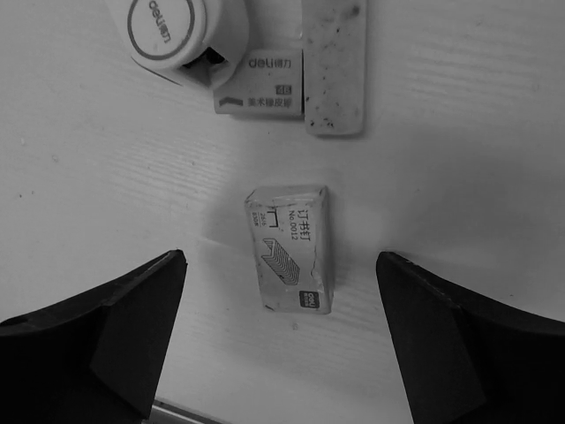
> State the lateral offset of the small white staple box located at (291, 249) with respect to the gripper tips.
Right by 0.5cm
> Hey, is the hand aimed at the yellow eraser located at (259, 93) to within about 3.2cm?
No
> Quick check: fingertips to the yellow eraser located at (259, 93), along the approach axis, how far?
2.7cm
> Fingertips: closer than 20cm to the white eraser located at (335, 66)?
Yes
